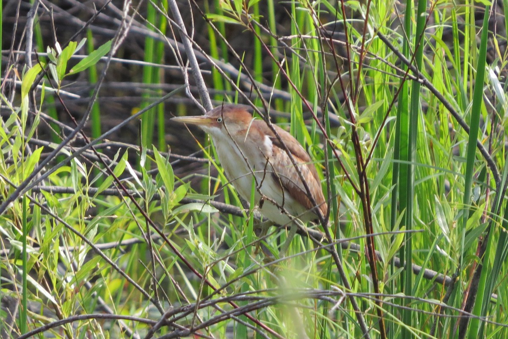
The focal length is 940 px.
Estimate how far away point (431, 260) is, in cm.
104.3
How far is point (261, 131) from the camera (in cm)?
129.0
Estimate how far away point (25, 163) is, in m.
0.91
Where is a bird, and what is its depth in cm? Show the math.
Location: (262, 163)
Edge pixels: (208, 111), (317, 217)
Size in the image = sqrt((317 - 208)**2 + (217 - 111)**2) = 152 px
Actual size ~ 20.1 cm
Distance from the camera = focal length * actual size / size in the image = 940 * 20.1 / 152 = 124.3 cm
